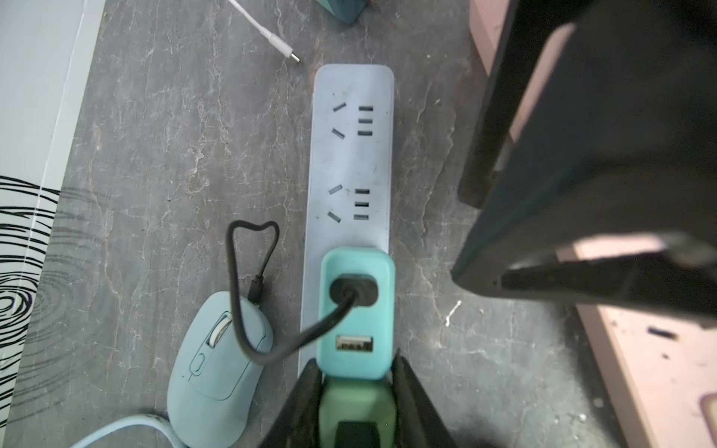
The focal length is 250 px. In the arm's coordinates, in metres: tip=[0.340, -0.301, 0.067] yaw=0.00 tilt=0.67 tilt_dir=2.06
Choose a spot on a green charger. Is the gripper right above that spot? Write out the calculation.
Green charger: pixel (356, 403)
Spot straight below the gripper: (356, 367)
Gap right in the picture ≈ 0.009 m
Gap up in the picture ≈ 0.001 m
Picture right, in the arm's axes = (cos(yaw), sin(yaw)) = (cos(0.00), sin(0.00)) = (1.000, 0.000)
Picture up, in the arm's axes = (-sin(yaw), cos(yaw)) = (0.000, 1.000)
Move = gap right × picture right + gap up × picture up = 0.009 × (1.000, 0.000) + 0.001 × (0.000, 1.000) = (0.009, 0.001) m
New position = tip + move = (0.340, -0.301) + (0.009, 0.001) = (0.349, -0.300) m
Length of the move = √(0.009² + 0.001²) = 0.009 m
Lined up (within 0.02 m)? 0.009 < 0.02, so yes
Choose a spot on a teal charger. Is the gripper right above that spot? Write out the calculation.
Teal charger: pixel (355, 310)
Spot straight below the gripper: (356, 367)
Gap right in the picture ≈ 0.008 m
Gap up in the picture ≈ 0.024 m
Picture right, in the arm's axes = (cos(yaw), sin(yaw)) = (cos(0.00), sin(0.00)) = (1.000, 0.000)
Picture up, in the arm's axes = (-sin(yaw), cos(yaw)) = (0.000, 1.000)
Move = gap right × picture right + gap up × picture up = 0.008 × (1.000, 0.000) + 0.024 × (0.000, 1.000) = (0.008, 0.024) m
New position = tip + move = (0.340, -0.301) + (0.008, 0.024) = (0.348, -0.277) m
Length of the move = √(0.008² + 0.024²) = 0.025 m
Lined up (within 0.02 m)? 0.025 ≥ 0.02, so no
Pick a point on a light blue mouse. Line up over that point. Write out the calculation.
Light blue mouse: pixel (216, 372)
Spot straight below the gripper: (356, 367)
Gap right in the picture ≈ -0.104 m
Gap up in the picture ≈ -0.028 m
Picture right, in the arm's axes = (cos(yaw), sin(yaw)) = (cos(0.00), sin(0.00)) = (1.000, 0.000)
Picture up, in the arm's axes = (-sin(yaw), cos(yaw)) = (0.000, 1.000)
Move = gap right × picture right + gap up × picture up = -0.104 × (1.000, 0.000) + (-0.028) × (0.000, 1.000) = (-0.104, -0.028) m
New position = tip + move = (0.340, -0.301) + (-0.104, -0.028) = (0.236, -0.329) m
Length of the move = √((-0.104)² + (-0.028)²) = 0.108 m
Lined up to begin with (within 0.02 m)? 0.108 ≥ 0.02, so no
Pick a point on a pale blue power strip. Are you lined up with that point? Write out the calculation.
Pale blue power strip: pixel (351, 154)
Spot straight below the gripper: (356, 367)
Gap right in the picture ≈ -0.010 m
Gap up in the picture ≈ 0.087 m
Picture right, in the arm's axes = (cos(yaw), sin(yaw)) = (cos(0.00), sin(0.00)) = (1.000, 0.000)
Picture up, in the arm's axes = (-sin(yaw), cos(yaw)) = (0.000, 1.000)
Move = gap right × picture right + gap up × picture up = -0.010 × (1.000, 0.000) + 0.087 × (0.000, 1.000) = (-0.010, 0.087) m
New position = tip + move = (0.340, -0.301) + (-0.010, 0.087) = (0.330, -0.214) m
Length of the move = √((-0.010)² + 0.087²) = 0.088 m
Lined up (within 0.02 m)? 0.088 ≥ 0.02, so no
